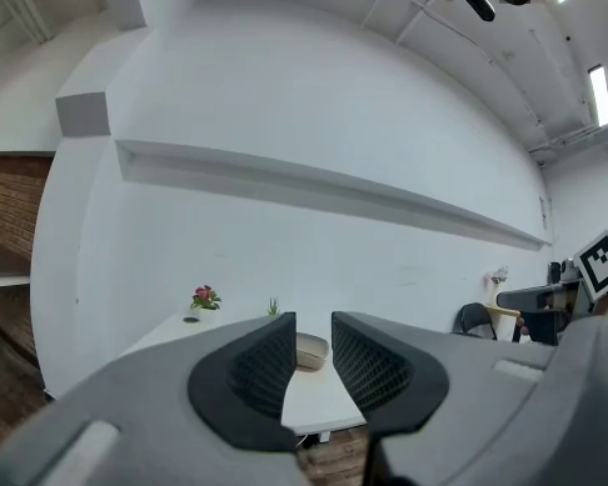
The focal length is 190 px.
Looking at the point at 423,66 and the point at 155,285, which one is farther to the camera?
the point at 423,66

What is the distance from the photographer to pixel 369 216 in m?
1.055

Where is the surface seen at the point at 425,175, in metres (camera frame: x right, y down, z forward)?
(0.754, -0.406, 0.987)

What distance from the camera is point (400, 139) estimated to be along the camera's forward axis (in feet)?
3.152

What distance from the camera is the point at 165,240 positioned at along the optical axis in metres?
0.798

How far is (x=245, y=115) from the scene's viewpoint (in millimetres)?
753

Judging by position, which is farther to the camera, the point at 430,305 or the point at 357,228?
the point at 430,305

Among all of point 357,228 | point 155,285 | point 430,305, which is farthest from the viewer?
point 430,305

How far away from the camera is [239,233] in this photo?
2.898ft

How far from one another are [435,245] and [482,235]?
2.463 feet

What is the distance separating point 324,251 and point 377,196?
18.92 inches

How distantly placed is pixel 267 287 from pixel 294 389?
0.526 m

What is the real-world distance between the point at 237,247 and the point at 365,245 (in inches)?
27.07

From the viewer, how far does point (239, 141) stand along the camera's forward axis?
2.435 ft

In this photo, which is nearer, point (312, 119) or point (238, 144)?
point (238, 144)

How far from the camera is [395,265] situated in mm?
1083

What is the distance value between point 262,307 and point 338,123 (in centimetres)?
102.0

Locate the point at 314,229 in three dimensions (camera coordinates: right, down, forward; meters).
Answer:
(0.055, -0.071, 0.973)

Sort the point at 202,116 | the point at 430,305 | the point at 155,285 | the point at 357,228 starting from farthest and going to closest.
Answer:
the point at 430,305 → the point at 357,228 → the point at 155,285 → the point at 202,116

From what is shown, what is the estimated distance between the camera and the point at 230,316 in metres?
0.851

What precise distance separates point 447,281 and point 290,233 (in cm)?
120.7

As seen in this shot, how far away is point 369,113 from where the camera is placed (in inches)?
36.23

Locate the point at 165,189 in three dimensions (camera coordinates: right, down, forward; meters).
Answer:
(-0.692, -0.252, 0.804)
